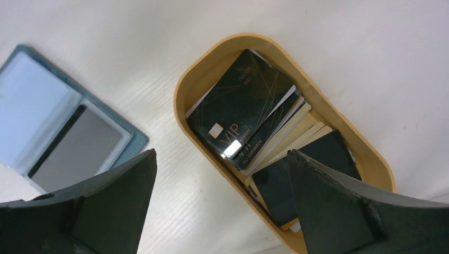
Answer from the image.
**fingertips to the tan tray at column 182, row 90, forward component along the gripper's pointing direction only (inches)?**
Approximately 2.3in

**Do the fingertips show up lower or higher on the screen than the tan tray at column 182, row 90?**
Lower

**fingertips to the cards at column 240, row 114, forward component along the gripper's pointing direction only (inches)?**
Approximately 2.0in

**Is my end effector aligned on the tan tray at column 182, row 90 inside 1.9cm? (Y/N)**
N

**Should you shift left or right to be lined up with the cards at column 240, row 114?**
Right

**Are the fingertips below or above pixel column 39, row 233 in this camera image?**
Above

